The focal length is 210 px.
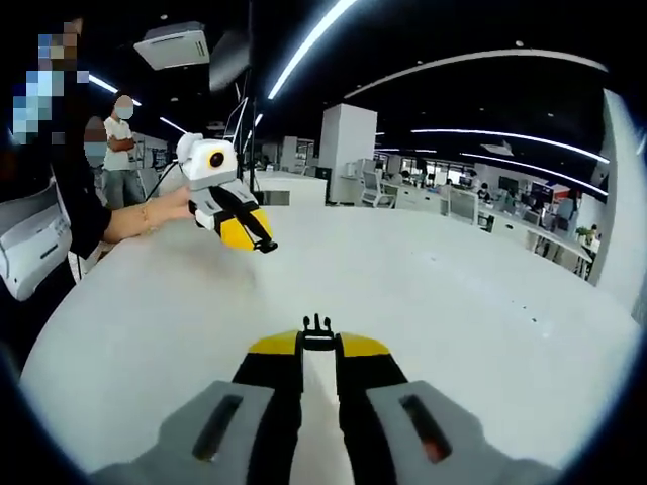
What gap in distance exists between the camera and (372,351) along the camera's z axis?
8.7cm

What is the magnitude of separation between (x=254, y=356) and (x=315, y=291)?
166 mm

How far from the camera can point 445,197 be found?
2352 mm

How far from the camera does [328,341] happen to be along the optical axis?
12.5 centimetres

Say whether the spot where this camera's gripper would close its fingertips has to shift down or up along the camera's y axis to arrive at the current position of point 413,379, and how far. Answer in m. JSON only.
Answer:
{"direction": "down", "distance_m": 0.052}

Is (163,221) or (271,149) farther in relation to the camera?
(271,149)

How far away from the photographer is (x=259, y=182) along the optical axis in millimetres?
1957

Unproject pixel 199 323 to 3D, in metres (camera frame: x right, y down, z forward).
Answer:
(-0.113, 0.077, 0.163)

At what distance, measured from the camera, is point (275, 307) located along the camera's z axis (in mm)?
207

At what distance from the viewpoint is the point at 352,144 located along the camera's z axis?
4.526 m

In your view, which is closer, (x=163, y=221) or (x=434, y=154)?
(x=163, y=221)

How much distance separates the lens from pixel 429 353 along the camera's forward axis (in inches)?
6.08

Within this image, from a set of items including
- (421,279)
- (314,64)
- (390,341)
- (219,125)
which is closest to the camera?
(390,341)

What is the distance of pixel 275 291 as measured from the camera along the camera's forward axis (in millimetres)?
234

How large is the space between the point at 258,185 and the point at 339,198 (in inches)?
120.79

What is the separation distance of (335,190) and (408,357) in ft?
15.648

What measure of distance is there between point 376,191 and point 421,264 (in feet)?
10.216

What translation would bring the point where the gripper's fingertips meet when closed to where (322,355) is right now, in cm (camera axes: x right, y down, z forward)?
(-1.1, 3.6, 2.6)

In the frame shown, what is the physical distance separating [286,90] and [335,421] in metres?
5.186

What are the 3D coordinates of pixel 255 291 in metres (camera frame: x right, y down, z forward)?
(-0.075, 0.057, 0.228)

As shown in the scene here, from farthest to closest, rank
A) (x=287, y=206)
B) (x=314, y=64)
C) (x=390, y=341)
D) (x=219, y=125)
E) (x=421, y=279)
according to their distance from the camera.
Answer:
(x=219, y=125) → (x=314, y=64) → (x=287, y=206) → (x=421, y=279) → (x=390, y=341)

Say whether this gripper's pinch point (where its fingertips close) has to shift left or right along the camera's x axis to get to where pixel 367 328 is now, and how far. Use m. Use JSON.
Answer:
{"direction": "right", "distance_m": 0.032}

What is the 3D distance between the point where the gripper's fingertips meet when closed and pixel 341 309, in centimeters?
8.9

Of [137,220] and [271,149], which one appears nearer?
[137,220]

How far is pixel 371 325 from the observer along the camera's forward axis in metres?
0.191

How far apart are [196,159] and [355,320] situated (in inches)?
10.76

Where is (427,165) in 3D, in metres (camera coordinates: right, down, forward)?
(2.635, -1.890, 4.696)
